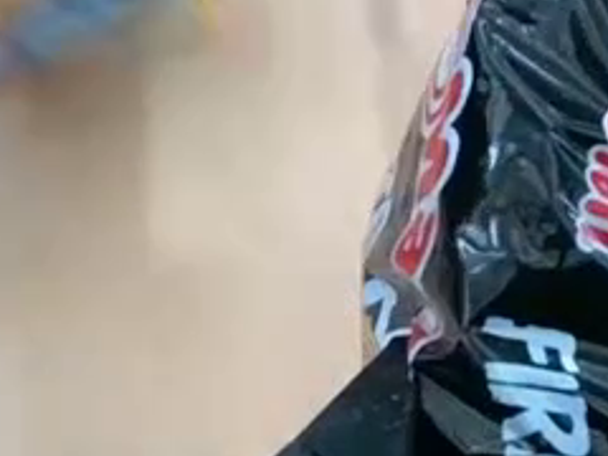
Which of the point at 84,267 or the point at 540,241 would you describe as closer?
the point at 540,241

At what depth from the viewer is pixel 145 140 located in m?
0.343

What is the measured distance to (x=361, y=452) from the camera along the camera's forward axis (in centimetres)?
7.3

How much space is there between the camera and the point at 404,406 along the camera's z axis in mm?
82

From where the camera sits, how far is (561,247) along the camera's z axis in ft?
0.261

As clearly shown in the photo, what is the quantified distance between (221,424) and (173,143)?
4.51 inches

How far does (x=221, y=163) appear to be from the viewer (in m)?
0.335

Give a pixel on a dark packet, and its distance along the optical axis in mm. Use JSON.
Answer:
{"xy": [591, 196], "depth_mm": 81}

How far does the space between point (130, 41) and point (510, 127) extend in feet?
0.972

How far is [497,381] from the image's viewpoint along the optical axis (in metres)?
0.077

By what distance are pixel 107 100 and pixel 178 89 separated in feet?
0.095

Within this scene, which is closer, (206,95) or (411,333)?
(411,333)

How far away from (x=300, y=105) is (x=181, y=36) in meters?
0.061

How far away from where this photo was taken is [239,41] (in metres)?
0.354

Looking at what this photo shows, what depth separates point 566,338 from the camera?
0.252 feet

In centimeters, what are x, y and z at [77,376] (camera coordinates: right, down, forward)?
(-8.0, 5.4, 31.1)

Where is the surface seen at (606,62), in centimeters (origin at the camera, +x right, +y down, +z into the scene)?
(3.3, -1.8, 8.5)

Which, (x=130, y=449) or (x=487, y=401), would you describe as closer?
(x=487, y=401)
